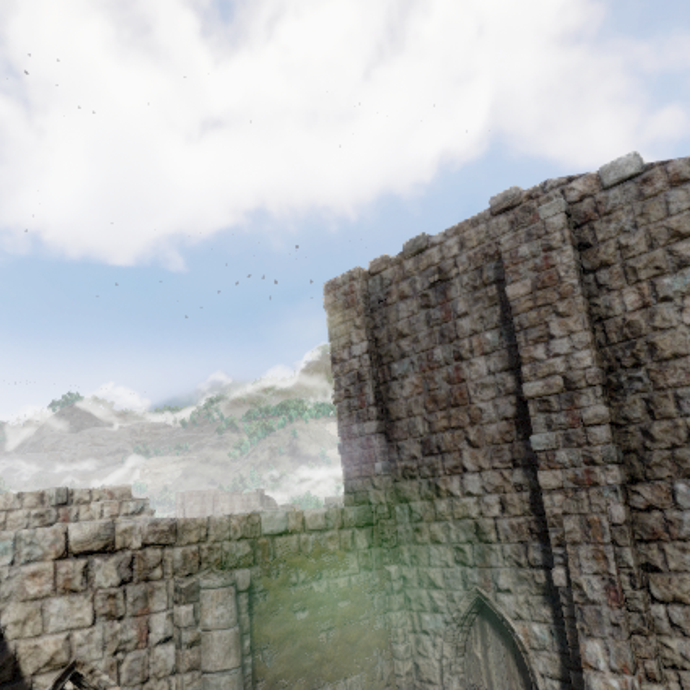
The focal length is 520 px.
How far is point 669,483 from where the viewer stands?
8.48 m

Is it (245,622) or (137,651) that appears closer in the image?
(137,651)

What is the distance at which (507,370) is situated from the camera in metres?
10.7

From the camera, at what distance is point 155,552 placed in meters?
7.83

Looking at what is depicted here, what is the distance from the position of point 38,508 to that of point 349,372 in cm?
764

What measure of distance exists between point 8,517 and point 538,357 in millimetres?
10836

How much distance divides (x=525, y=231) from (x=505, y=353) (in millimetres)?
2398

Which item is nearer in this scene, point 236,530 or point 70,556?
point 70,556

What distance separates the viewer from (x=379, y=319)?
1326 cm

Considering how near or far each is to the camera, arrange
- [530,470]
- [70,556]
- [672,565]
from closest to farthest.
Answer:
[70,556], [672,565], [530,470]

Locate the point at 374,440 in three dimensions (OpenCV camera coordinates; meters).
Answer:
(0.67, 2.34, 12.35)

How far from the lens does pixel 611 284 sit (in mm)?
9662

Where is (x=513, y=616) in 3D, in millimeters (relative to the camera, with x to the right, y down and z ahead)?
(3218, 5228, 9750)

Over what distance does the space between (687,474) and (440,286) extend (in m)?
6.01

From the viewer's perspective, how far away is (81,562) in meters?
7.03

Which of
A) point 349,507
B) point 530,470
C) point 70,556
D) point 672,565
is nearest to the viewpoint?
point 70,556

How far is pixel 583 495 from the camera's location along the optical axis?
8.95 meters

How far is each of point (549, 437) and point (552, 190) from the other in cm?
487

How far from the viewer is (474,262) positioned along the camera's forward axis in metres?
11.6

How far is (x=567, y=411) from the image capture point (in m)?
9.37

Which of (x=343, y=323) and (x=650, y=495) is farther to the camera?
(x=343, y=323)

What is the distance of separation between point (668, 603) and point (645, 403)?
3171 millimetres

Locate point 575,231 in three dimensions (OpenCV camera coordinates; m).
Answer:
(4.33, -2.09, 10.28)
